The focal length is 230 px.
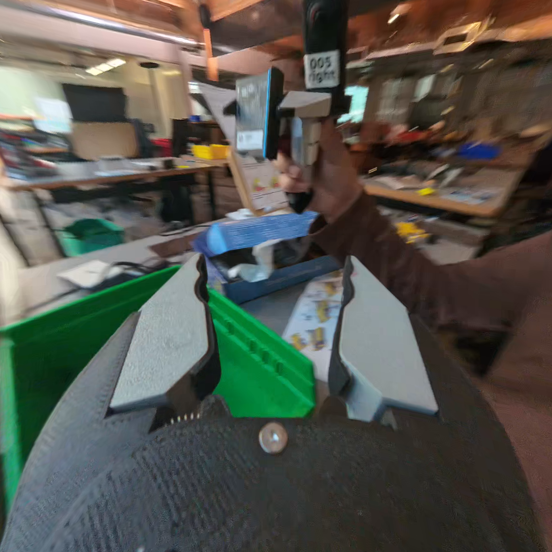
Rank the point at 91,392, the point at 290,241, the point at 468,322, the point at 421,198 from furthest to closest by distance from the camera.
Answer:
the point at 421,198, the point at 290,241, the point at 468,322, the point at 91,392

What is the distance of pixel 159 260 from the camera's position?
1.604 ft

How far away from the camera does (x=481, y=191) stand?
1.006m

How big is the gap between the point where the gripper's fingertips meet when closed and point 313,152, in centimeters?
12.9

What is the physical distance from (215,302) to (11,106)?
728.6 cm

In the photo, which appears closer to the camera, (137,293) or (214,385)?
(214,385)

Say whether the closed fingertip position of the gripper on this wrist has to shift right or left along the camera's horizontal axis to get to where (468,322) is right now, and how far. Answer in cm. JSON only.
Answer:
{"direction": "right", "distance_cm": 27.9}

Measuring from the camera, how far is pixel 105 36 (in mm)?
4991

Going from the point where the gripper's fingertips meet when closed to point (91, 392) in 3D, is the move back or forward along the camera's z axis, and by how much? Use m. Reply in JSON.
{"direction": "back", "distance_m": 0.090}

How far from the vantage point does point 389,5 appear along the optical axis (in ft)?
10.715

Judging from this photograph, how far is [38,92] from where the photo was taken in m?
4.646

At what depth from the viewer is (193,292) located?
0.097 meters

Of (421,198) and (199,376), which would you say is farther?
(421,198)

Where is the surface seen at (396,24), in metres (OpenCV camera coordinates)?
(2.431, -5.079, 4.668)

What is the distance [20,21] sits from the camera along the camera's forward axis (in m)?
4.200

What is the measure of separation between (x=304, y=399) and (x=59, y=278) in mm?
599

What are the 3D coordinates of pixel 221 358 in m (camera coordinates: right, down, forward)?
(-0.083, 0.126, 0.354)

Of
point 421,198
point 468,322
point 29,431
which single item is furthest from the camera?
point 421,198

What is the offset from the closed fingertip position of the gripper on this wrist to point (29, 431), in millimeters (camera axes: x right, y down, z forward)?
(-197, 139, 33)

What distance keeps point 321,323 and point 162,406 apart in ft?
1.224

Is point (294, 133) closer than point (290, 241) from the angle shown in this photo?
Yes

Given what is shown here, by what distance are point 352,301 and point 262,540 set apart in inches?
2.91

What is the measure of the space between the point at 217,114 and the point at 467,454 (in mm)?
876

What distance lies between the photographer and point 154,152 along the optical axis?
279.8 cm

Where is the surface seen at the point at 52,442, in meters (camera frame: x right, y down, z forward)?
(-0.051, 0.038, 0.052)

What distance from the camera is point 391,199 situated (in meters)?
1.067

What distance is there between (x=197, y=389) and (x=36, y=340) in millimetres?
342
